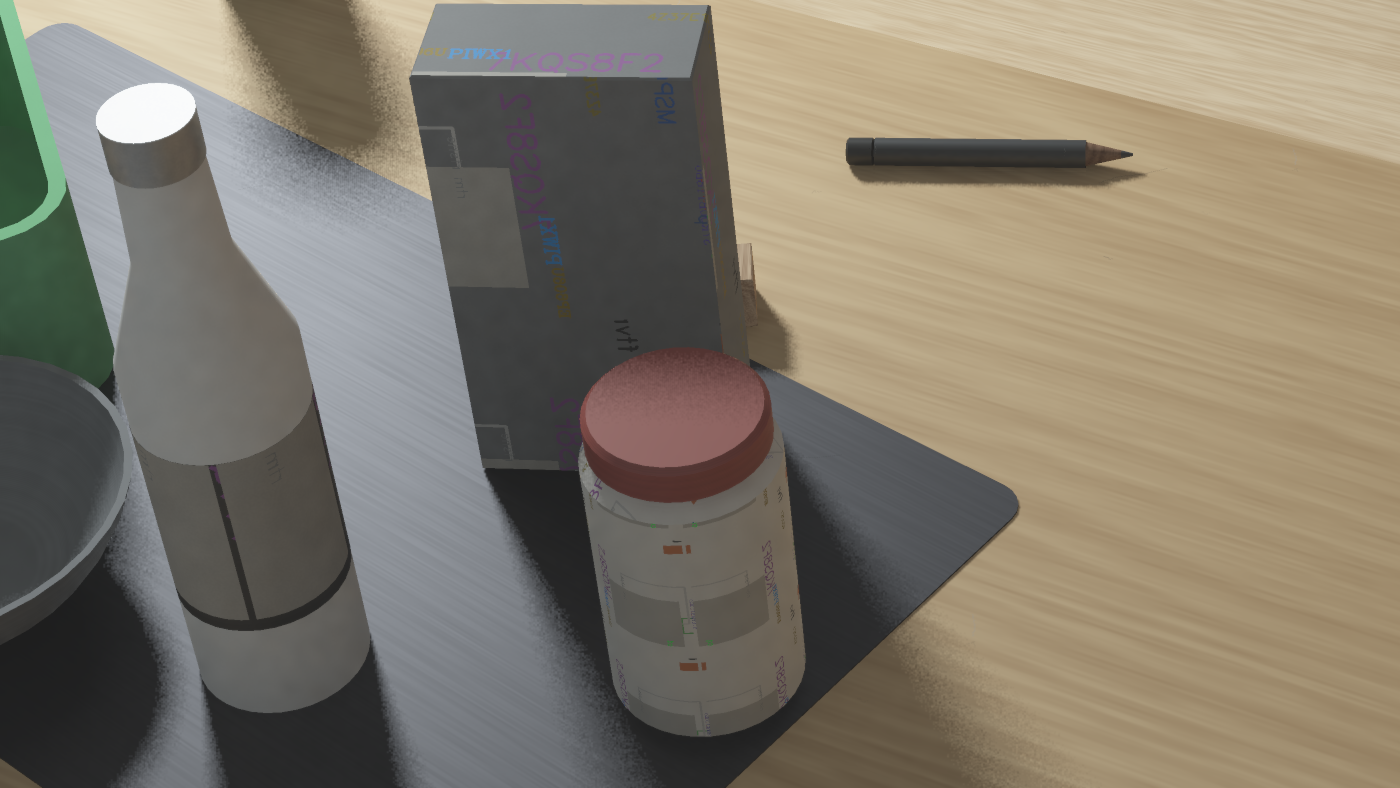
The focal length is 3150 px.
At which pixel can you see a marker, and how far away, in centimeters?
[978, 152], 125.3 centimeters

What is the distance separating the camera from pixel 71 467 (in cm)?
114.6

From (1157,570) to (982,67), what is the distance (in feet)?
0.998

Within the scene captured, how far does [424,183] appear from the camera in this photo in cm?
128.7

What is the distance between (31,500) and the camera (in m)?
1.152

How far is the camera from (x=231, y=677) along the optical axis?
3.484ft

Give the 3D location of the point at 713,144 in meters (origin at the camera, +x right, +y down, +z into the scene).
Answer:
(0.005, -0.084, 1.064)

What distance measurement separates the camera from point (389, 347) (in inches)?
47.60

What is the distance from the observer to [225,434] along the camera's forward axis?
98.6 cm

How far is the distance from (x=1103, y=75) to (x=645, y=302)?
1278mm

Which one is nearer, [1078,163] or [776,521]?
[776,521]

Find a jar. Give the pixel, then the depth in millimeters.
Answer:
(692, 541), 976 millimeters

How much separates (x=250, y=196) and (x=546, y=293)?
0.798 feet

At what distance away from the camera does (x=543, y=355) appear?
111.0 centimetres

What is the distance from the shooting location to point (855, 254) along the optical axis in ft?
4.024

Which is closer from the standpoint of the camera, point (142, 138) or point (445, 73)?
point (142, 138)

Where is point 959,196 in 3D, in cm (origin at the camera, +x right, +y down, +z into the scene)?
(10.3, -7.8, 124.8)

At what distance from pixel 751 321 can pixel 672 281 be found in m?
0.123

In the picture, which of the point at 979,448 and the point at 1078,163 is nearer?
the point at 979,448
